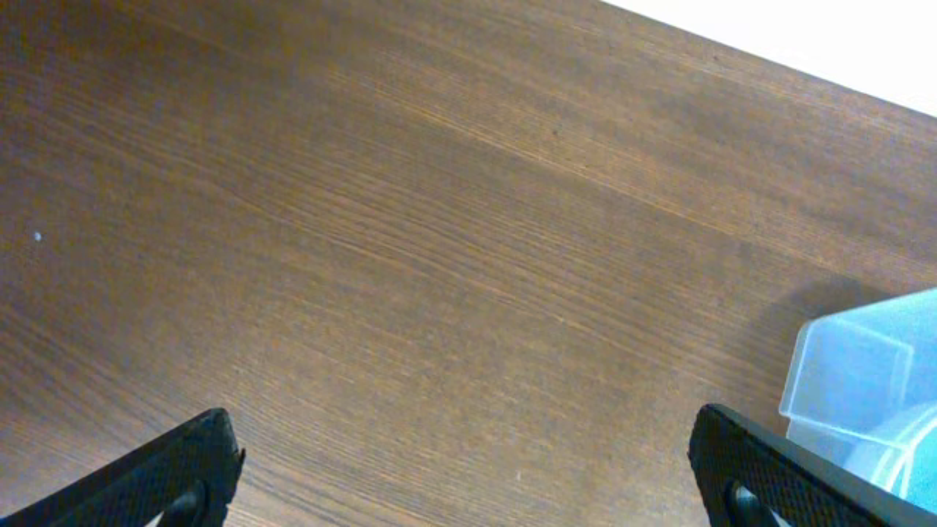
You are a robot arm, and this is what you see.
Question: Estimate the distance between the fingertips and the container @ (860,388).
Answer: Around 33.3 cm.

